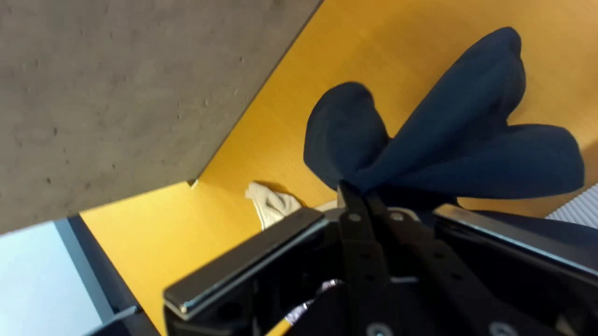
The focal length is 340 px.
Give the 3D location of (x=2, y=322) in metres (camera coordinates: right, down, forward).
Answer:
(-1.119, 0.573, 1.286)

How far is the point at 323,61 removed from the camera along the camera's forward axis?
24.27 inches

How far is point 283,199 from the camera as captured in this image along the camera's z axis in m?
0.70

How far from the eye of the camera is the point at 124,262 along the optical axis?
1.03m

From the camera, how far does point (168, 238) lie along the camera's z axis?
914mm

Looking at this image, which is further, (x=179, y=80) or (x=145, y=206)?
(x=145, y=206)

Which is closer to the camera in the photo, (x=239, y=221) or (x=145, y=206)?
(x=239, y=221)

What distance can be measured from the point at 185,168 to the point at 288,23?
355mm

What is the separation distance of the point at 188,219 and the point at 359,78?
549 mm

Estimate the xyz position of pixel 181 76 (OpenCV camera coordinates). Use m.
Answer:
(-0.168, -0.131, 0.482)

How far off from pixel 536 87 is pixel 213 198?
652 millimetres

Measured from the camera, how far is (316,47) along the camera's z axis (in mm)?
619

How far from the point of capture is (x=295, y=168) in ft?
2.24

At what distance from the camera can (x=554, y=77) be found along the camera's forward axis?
0.46 meters

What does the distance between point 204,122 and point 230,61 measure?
13.1cm

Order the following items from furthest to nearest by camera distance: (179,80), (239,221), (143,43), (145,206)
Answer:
(145,206)
(239,221)
(179,80)
(143,43)

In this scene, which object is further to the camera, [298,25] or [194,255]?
[194,255]

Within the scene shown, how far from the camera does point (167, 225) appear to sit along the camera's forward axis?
2.968 feet

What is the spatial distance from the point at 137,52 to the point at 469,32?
0.45m

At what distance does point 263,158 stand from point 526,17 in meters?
0.49

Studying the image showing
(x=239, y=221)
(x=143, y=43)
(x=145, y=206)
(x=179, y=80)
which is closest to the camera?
(x=143, y=43)

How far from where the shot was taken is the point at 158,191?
0.90 m

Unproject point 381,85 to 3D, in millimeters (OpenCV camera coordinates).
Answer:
(134, -141, 573)
